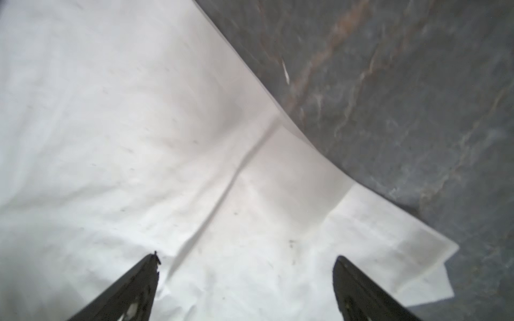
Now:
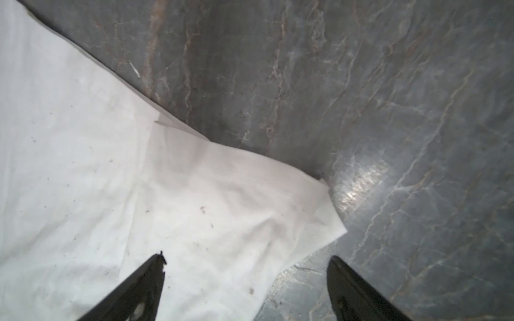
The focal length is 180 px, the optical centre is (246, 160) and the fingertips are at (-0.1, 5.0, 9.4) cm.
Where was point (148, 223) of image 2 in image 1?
[232, 226]
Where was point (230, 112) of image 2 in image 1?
[386, 161]
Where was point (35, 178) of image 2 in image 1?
[91, 131]
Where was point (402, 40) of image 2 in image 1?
out of view
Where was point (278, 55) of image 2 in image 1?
[474, 127]
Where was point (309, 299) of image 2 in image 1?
out of view
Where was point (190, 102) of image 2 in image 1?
[340, 133]
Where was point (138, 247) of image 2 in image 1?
[212, 248]
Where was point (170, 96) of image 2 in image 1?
[318, 118]
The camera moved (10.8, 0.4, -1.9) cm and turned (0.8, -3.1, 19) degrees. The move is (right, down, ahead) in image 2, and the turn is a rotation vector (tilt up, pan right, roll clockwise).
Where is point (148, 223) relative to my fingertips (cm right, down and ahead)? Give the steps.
Match in image 1: (232, 226)
Lens distortion: small
Without the rotation = (232, 226) rotated by (-0.8, 3.1, -19) degrees = (264, 228)
Parallax in x = 264 - 148 = 116 px
Pixels from centre = 264 - 246 = 18 px
Depth = (focal length * move right - pixels from centre * move ahead) / parallax = (180 * 10.8 - 18 * (-1.9)) / 116 = (1944 - (-34.2)) / 116 = 1978.2 / 116 = 17.1 cm
Right of the camera ≈ -9.3 cm
Down from the camera ≈ 5.5 cm
From the fingertips = (right, down, depth) - fingertips = (-9.3, 5.5, 17.1) - (-0.1, 5.0, 9.4) = (-9.2, 0.5, 7.7) cm
Between the fingers? no
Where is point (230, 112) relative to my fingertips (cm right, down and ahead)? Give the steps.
Match in image 1: (386, 161)
Lens distortion: small
Without the rotation = (386, 161) rotated by (-0.8, 3.1, -19) degrees = (395, 114)
Parallax in x = 395 - 230 = 165 px
Pixels from centre = 395 - 246 = 149 px
Depth = (focal length * move right - pixels from centre * move ahead) / parallax = (180 * 10.8 - 149 * (-1.9)) / 165 = (1944 - (-283.1)) / 165 = 2227.1 / 165 = 13.5 cm
Right of the camera ≈ -1.2 cm
Down from the camera ≈ -3.4 cm
From the fingertips = (right, down, depth) - fingertips = (-1.2, -3.4, 13.5) - (-0.1, 5.0, 9.4) = (-1.1, -8.4, 4.1) cm
Between the fingers? no
